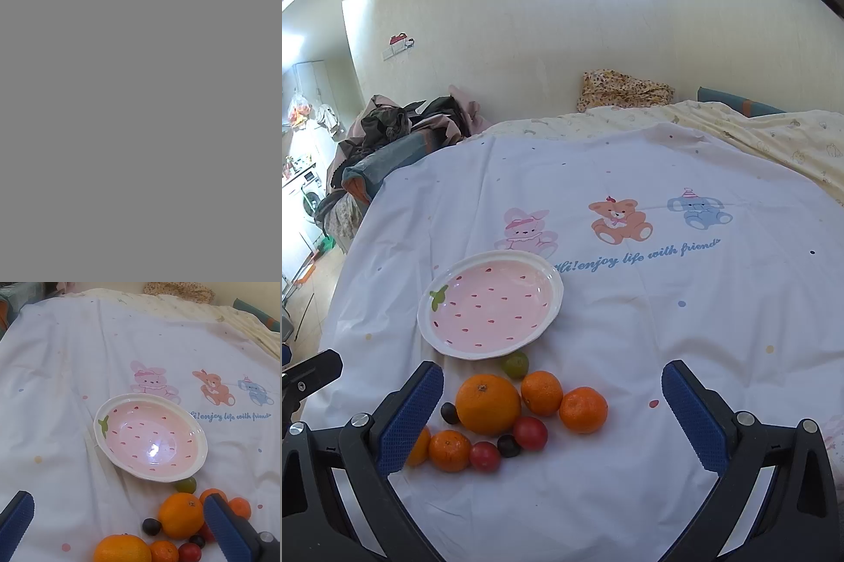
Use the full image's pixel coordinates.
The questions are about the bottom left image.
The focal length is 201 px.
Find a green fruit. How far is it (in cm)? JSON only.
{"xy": [184, 485], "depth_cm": 28.1}
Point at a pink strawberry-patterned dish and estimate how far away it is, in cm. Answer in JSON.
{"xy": [194, 432], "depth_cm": 35.4}
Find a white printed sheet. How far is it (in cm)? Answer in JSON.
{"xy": [67, 391], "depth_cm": 37.5}
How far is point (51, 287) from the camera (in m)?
0.703
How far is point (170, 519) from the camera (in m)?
0.225
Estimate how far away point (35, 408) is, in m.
0.332
